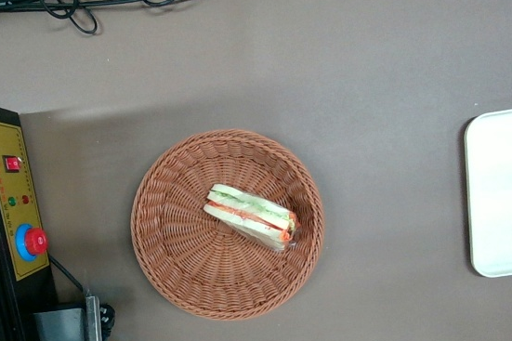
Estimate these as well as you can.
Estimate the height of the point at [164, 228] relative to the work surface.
0.6 inches
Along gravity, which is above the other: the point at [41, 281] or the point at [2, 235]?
the point at [2, 235]
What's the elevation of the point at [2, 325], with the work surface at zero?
5.5 inches
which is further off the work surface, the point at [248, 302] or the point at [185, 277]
the point at [248, 302]
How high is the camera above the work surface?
23.4 inches
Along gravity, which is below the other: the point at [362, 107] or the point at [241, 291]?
the point at [362, 107]
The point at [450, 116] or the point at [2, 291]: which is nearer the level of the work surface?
the point at [450, 116]
